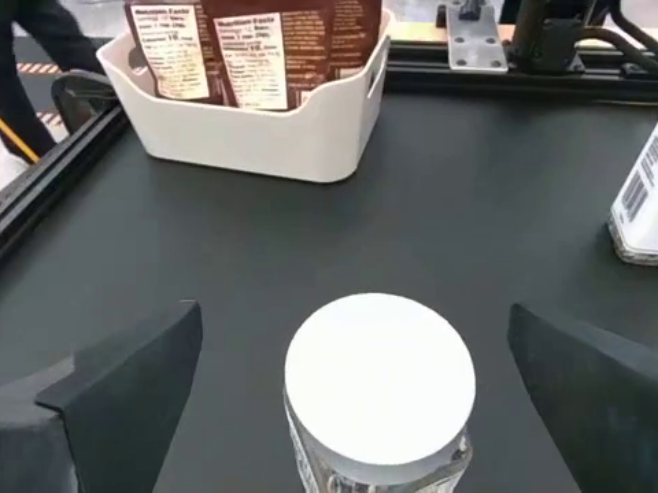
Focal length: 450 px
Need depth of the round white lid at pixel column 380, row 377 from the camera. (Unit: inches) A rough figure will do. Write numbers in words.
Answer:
Four inches.
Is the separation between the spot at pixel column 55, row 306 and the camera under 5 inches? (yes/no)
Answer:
No.
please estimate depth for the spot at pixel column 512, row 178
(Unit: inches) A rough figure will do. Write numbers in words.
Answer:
Thirteen inches.
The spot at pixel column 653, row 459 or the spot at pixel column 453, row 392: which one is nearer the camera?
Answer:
The spot at pixel column 653, row 459.
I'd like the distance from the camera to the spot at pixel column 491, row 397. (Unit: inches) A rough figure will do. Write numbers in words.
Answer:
Eight inches.
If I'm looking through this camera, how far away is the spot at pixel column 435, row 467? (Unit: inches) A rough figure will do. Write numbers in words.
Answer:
Four inches.
